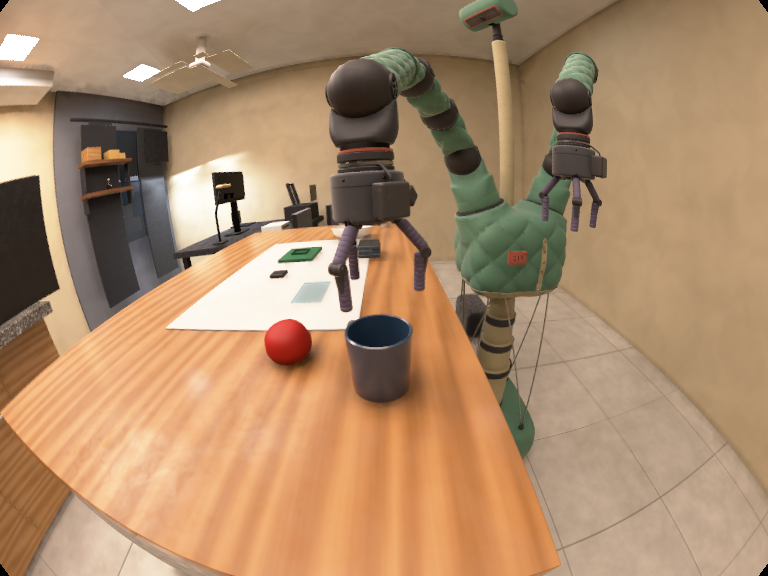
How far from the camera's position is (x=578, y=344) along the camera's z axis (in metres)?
1.872

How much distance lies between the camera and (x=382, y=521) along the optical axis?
20.8cm

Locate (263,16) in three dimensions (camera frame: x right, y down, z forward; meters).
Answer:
(-1.137, -2.561, 1.636)

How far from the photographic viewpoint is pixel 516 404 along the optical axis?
118.3cm

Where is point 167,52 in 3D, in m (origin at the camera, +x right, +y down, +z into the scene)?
(-2.302, -2.504, 1.635)

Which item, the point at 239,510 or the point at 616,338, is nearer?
the point at 239,510

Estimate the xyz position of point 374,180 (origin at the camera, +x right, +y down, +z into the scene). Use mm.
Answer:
(-9, -106, 267)

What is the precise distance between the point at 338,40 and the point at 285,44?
62.6cm

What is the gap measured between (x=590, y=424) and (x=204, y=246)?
329.9 centimetres

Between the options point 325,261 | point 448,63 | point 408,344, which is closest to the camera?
point 408,344

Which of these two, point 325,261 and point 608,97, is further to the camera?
point 608,97

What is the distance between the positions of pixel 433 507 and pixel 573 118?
59.2cm

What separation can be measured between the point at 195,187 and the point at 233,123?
3.790 feet

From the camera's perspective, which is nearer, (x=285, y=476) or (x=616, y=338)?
(x=285, y=476)

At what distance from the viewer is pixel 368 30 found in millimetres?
2243

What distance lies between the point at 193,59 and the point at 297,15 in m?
1.410

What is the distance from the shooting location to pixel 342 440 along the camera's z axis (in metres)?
0.309

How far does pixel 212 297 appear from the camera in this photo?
0.741 metres

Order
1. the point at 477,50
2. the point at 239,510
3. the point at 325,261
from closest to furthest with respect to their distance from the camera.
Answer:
1. the point at 239,510
2. the point at 325,261
3. the point at 477,50

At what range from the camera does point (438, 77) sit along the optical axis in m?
3.055

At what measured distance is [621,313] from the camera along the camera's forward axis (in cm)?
187.8

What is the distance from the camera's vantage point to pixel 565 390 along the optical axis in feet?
4.756

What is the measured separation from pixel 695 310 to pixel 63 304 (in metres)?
5.630
